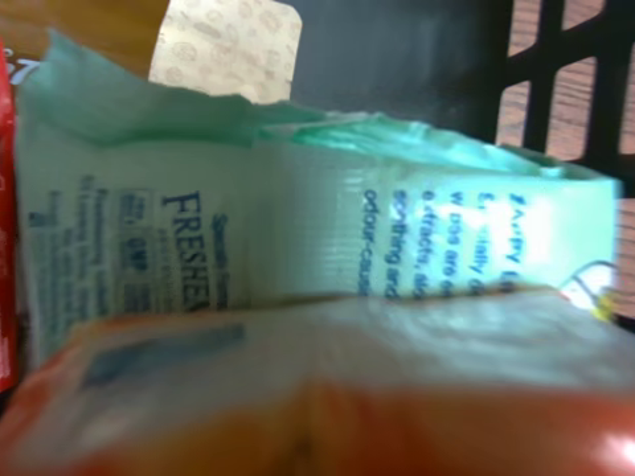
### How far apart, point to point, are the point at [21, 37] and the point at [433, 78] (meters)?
0.134 meters

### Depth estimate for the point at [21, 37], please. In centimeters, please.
12.2 centimeters

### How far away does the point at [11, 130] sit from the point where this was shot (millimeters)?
113 millimeters

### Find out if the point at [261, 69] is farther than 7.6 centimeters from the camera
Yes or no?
yes

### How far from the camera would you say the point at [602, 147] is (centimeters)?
10.5 centimeters

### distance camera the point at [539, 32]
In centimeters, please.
12.9 centimeters

